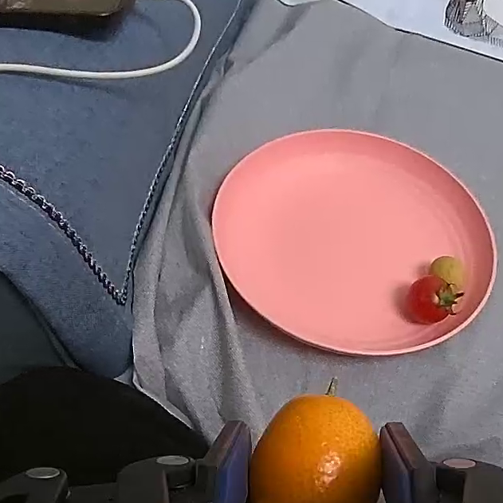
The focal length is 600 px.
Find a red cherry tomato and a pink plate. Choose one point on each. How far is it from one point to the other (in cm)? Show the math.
Red cherry tomato: pixel (434, 300), depth ≈ 38.6 cm
Pink plate: pixel (327, 222), depth ≈ 43.1 cm
Offset in the image plane ≈ 9.0 cm
Depth offset = 43.1 - 38.6 = 4.5 cm
Straight-line distance = sqrt(offset in the image plane^2 + depth offset^2) = sqrt(9.0^2 + 4.5^2) = 10.1 cm
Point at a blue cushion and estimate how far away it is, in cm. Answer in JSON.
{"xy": [39, 174], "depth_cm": 25.7}
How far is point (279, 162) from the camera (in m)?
0.446
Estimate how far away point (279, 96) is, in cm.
49.3
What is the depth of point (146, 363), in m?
0.337
